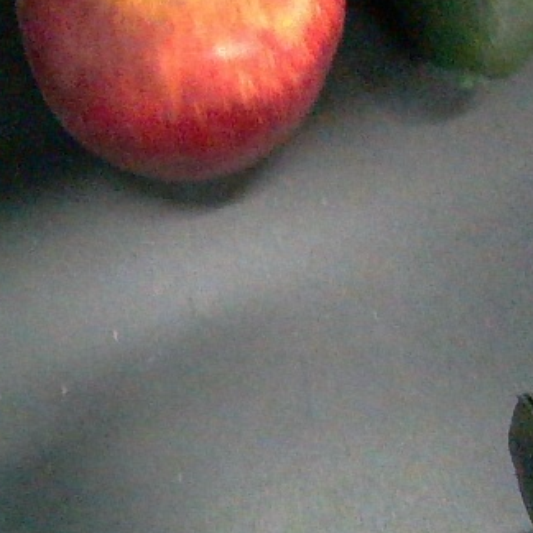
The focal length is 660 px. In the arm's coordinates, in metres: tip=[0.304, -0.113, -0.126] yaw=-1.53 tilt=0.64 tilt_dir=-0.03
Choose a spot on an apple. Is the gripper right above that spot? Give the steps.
Apple: at (181, 12)
Spot straight below the gripper: (193, 379)
Gap right in the image ≈ -0.009 m
Gap up in the image ≈ 0.072 m
Image right, in the arm's axes = (cos(yaw), sin(yaw)) = (cos(-1.53), sin(-1.53)) = (0.041, -0.999)
Image up, in the arm's axes = (-sin(yaw), cos(yaw)) = (0.999, 0.041)
Move = gap right · image right + gap up · image up = -0.009 · (0.041, -0.999) + 0.072 · (0.999, 0.041) = (0.072, 0.012) m
Goal = tip + move = (0.304, -0.113) + (0.072, 0.012) = (0.376, -0.101) m
Length of the move = √(0.072² + 0.012²) = 0.073 m
Lined up (within 0.02 m)? 0.073 ≥ 0.02, so no
